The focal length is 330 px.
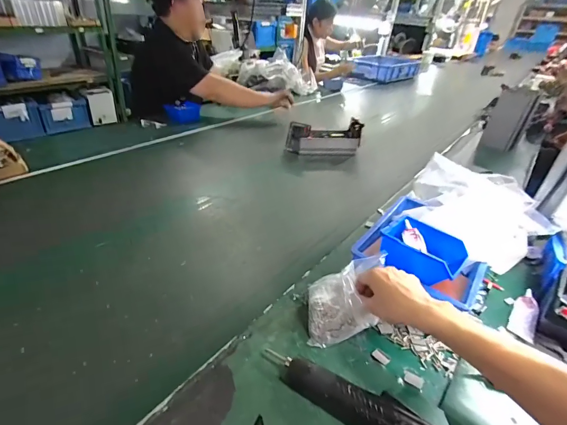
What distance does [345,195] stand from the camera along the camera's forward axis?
126.8 cm

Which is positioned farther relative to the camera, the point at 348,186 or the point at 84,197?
the point at 348,186

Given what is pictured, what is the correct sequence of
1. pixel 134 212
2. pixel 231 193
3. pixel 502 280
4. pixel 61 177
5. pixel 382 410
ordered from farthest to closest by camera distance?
pixel 231 193, pixel 134 212, pixel 61 177, pixel 502 280, pixel 382 410

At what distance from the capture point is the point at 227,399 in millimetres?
428

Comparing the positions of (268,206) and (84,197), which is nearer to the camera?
(84,197)

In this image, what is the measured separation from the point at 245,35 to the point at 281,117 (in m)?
0.811

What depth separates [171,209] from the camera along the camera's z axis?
125.5 centimetres

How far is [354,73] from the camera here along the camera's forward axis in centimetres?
231.7

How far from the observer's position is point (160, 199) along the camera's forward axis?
4.010ft

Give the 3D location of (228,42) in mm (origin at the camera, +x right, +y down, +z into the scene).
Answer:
(-359, -1100, 2075)

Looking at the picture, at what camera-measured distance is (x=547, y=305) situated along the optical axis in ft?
1.965

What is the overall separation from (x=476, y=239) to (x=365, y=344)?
15.18 inches

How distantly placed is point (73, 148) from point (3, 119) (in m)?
1.713

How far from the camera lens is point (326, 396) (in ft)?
1.420

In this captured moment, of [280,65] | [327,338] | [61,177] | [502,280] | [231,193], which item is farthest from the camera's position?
[280,65]

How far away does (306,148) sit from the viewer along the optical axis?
47.35 inches

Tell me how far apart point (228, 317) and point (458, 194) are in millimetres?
587

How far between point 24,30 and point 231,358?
107.25 inches

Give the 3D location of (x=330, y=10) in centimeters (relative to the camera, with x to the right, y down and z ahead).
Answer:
(28.4, -125.8, 205.1)

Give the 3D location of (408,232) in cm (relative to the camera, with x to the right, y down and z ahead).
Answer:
(23.8, 3.9, 64.5)

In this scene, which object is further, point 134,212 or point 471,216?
point 134,212

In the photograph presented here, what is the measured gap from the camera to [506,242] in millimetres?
693

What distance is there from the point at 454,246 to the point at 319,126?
6.325ft
